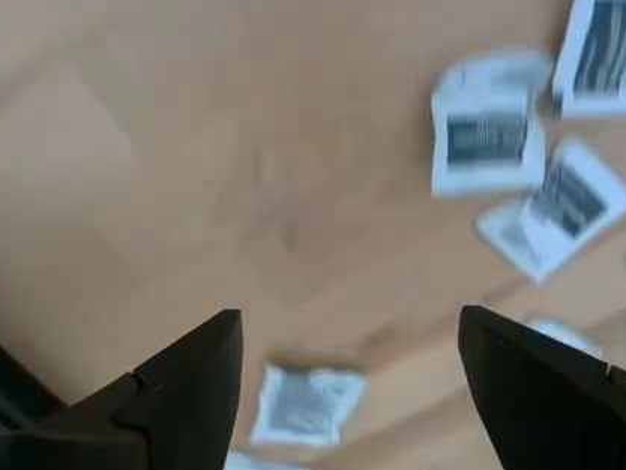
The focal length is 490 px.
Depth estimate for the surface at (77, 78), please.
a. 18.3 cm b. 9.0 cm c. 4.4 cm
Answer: a. 18.3 cm
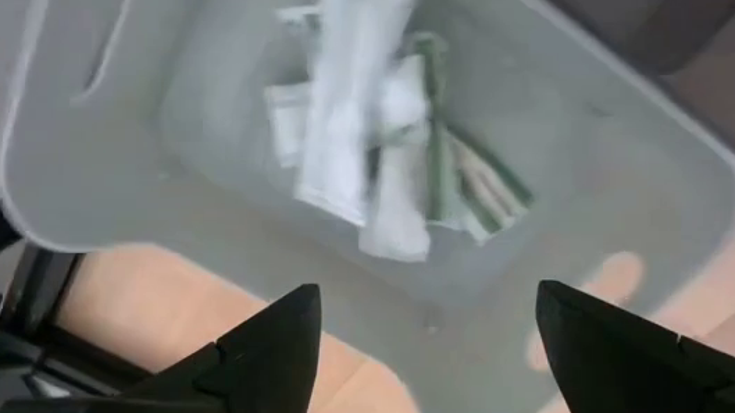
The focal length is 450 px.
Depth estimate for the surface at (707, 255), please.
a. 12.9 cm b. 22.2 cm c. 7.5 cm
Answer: a. 12.9 cm
